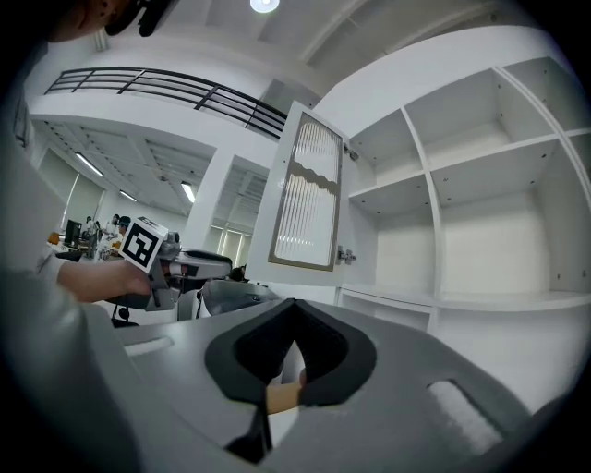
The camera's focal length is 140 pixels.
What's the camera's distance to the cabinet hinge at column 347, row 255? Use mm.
Somewhere near 449 mm.

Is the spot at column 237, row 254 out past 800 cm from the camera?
No

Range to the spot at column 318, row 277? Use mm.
Looks like 387 mm.

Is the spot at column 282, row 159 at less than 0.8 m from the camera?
Yes

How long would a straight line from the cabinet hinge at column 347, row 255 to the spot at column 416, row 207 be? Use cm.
The distance is about 33.0 cm.

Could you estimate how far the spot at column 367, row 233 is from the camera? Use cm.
About 53.6 cm from the camera.

